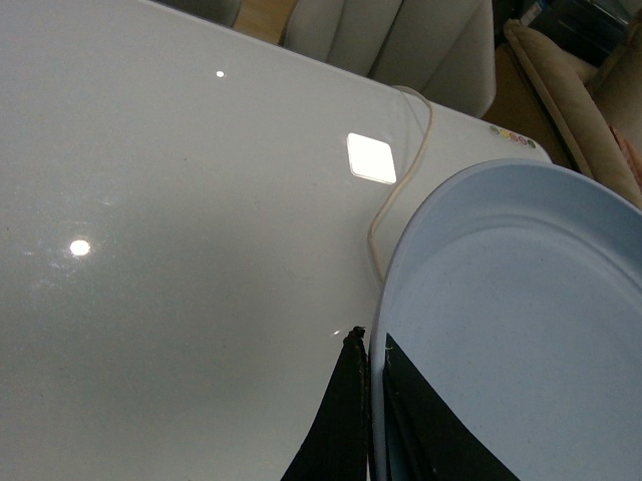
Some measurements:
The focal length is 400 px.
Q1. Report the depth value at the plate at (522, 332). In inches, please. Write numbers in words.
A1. Six inches

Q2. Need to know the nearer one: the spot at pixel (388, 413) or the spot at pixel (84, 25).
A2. The spot at pixel (388, 413)

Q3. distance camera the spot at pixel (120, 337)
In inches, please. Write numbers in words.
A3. Thirteen inches

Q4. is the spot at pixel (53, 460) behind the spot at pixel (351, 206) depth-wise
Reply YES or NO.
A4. NO

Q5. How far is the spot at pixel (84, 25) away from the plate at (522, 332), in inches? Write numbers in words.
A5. Twenty-three inches

